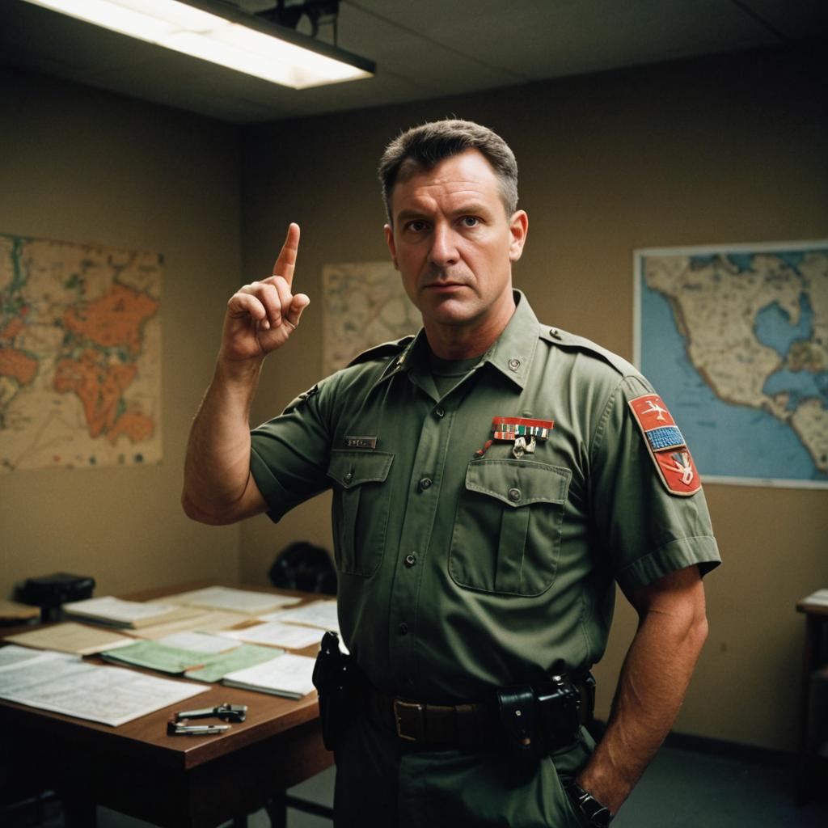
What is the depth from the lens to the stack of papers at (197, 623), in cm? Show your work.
Opposite edges: (129, 631), (251, 618)
Real size across the view ≈ 38.4 cm
Apparent size = √((251 - 129)² + (631 - 618)²) = 123 px
Focal length ≈ 940 px
Depth = focal length × real size / apparent size = 940 × 38.4 / 123 = 293.5 cm
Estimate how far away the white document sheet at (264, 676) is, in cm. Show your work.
Opposite edges: (226, 676), (313, 691)
Real size across the view ≈ 22.1 cm
Apparent size = √((313 - 226)² + (691 - 676)²) = 88 px
Depth = focal length × real size / apparent size = 940 × 22.1 / 88 = 236.1 cm
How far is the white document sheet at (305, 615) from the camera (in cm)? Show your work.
Opposite edges: (264, 616), (338, 616)
Real size across the view ≈ 24.3 cm
Apparent size = 338 - 264 = 74 px
Depth = focal length × real size / apparent size = 940 × 24.3 / 74 = 308.7 cm
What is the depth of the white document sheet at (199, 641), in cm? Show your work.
Opposite edges: (158, 639), (238, 646)
Real size across the view ≈ 23.3 cm
Apparent size = √((238 - 158)² + (646 - 639)²) = 80 px
Depth = focal length × real size / apparent size = 940 × 23.3 / 80 = 273.8 cm
